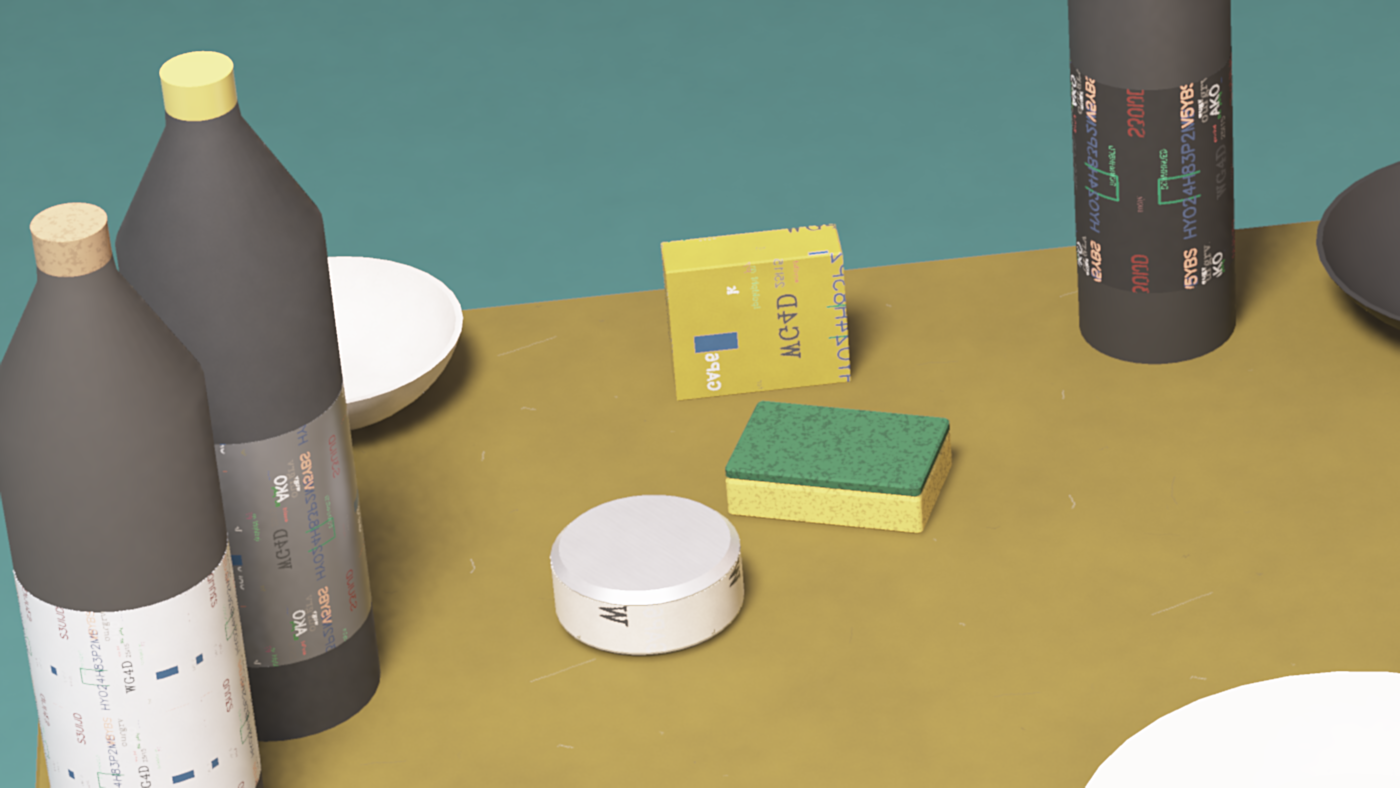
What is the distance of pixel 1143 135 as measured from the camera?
2363 mm

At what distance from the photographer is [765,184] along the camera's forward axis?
3822 millimetres

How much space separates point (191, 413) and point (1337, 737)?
0.510m

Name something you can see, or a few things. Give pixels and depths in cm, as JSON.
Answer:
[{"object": "can", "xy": [647, 575], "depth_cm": 224.5}, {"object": "bottle", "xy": [265, 393], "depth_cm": 212.7}]

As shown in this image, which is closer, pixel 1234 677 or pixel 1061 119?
pixel 1234 677

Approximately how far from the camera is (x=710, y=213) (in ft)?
12.436

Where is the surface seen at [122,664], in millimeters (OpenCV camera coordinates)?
(-233, 109, 2050)

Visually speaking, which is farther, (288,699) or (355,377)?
(355,377)

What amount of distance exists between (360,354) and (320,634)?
30.8 centimetres

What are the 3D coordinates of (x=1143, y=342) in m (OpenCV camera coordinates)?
(0.212, -0.025, 2.424)

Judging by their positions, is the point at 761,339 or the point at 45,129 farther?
the point at 45,129

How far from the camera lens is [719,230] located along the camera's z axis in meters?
3.768

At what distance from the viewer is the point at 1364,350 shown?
2.427 meters

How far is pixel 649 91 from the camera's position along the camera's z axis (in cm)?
395.7

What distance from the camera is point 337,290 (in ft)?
8.184

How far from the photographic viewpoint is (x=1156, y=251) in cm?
239.6

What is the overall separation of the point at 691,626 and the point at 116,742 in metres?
0.295

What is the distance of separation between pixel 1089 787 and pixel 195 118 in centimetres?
46.3
